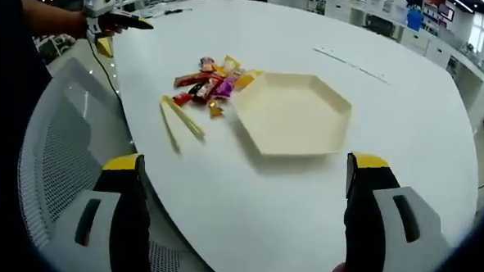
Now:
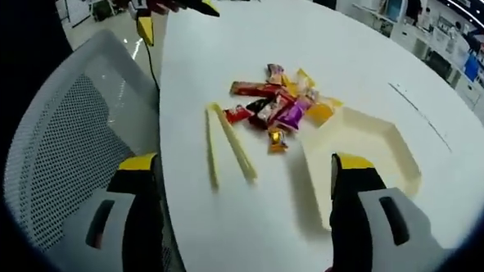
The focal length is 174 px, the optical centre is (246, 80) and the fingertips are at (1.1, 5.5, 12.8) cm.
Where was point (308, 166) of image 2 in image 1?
[240, 119]
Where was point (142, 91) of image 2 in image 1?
[108, 104]
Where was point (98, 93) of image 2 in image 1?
[77, 112]
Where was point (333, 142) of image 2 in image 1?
[261, 101]
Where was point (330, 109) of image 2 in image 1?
[252, 77]
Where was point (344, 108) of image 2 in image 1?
[266, 74]
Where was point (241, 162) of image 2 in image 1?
[192, 130]
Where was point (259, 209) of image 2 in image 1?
[213, 157]
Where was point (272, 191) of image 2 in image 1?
[219, 143]
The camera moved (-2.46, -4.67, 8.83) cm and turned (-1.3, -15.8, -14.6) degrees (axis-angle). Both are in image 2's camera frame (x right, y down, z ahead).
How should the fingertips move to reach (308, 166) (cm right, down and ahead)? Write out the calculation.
Same point in image 1: (240, 119)
Lens distortion: too large to triangulate
Estimated depth ≈ 17.7 cm
Right of the camera ≈ 7.2 cm
Down from the camera ≈ 10.1 cm
Offset = (right, down, depth) - fingertips = (7.2, 10.1, 17.7) - (1.1, 5.5, 12.8) = (6.1, 4.6, 4.9) cm
Between the fingers? no
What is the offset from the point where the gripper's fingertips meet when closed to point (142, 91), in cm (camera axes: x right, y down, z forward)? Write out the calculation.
Same point in image 1: (108, 104)
Lens distortion: too large to triangulate
Estimated depth ≈ 28.9 cm
Right of the camera ≈ -20.1 cm
Down from the camera ≈ 2.0 cm
Offset = (right, down, depth) - fingertips = (-20.1, 2.0, 28.9) - (1.1, 5.5, 12.8) = (-21.2, -3.5, 16.1) cm
Between the fingers? no
